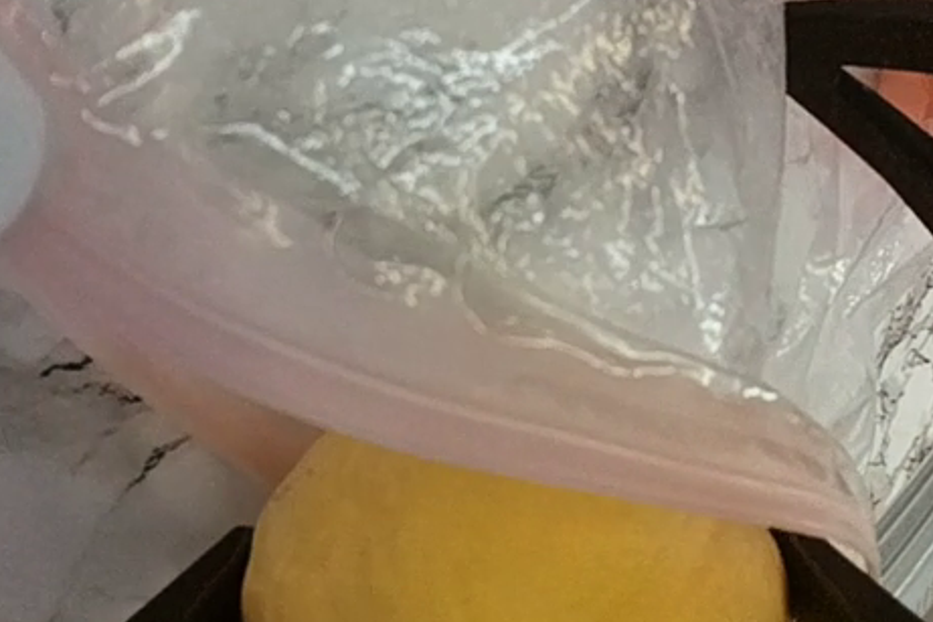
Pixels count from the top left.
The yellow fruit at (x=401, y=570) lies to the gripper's left.
